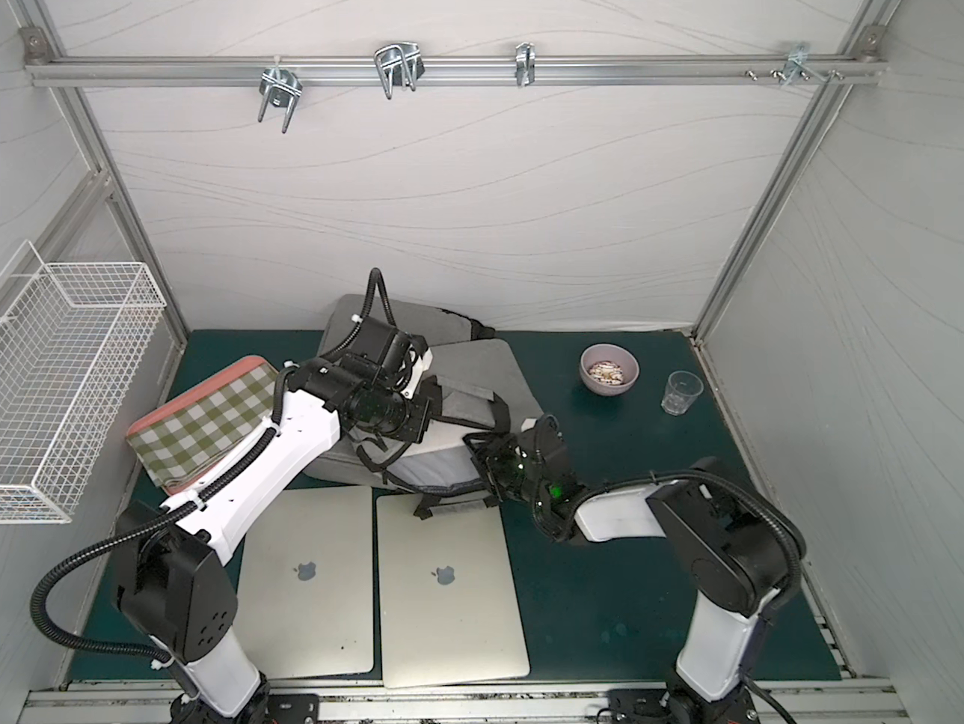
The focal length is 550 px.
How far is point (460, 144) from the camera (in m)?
0.93
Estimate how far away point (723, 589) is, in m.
0.51
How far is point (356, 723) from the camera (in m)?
0.77
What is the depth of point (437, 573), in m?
0.88
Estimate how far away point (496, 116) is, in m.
0.89
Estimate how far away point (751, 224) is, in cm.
105.1
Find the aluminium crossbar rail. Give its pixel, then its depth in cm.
(35, 71), 78.3 cm
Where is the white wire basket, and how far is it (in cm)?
(10, 420), 69.7 cm
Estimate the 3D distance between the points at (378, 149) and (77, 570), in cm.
77.0
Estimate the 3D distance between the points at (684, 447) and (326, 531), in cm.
71.2
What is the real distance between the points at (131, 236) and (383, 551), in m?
0.75
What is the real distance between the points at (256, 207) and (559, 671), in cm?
93.1
